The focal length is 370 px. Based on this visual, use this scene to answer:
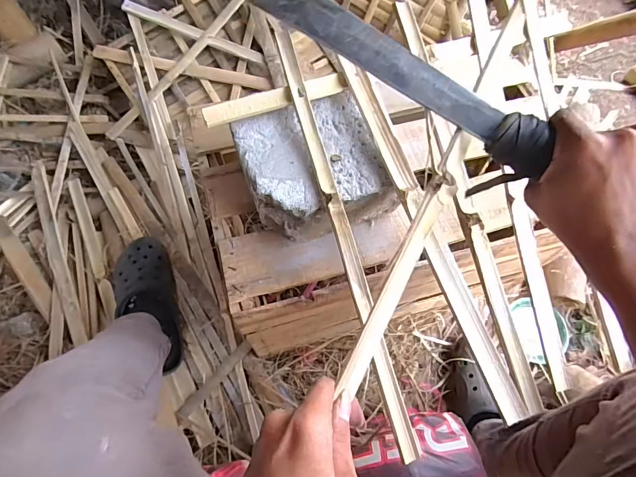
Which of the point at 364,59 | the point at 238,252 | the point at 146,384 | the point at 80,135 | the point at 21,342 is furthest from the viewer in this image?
the point at 80,135

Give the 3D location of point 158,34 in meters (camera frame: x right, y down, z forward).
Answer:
(-0.408, -0.522, 0.949)

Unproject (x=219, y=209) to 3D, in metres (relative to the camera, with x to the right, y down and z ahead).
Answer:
(-0.141, -0.041, 0.528)

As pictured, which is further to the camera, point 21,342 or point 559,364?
point 21,342

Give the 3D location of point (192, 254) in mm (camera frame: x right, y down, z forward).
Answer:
(-275, 35, 811)

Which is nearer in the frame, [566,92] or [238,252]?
[238,252]

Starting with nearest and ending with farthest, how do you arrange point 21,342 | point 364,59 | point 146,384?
point 364,59, point 146,384, point 21,342

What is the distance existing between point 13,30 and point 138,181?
604 mm

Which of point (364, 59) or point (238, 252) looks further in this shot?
point (238, 252)

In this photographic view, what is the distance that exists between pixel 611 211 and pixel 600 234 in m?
0.02

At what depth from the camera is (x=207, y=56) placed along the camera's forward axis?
0.96m

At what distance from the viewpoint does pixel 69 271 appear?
797 millimetres

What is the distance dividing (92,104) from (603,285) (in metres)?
1.16

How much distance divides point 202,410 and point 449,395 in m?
0.48

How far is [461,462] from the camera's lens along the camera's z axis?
487 mm

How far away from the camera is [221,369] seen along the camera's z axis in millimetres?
719

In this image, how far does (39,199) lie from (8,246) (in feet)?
0.40

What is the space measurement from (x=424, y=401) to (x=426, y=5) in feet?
3.18

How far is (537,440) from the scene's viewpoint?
49.2cm

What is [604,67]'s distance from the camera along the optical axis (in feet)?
3.78

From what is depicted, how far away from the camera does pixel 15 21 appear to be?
1.00m

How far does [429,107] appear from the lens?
0.33 m

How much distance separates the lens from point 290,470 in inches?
7.89
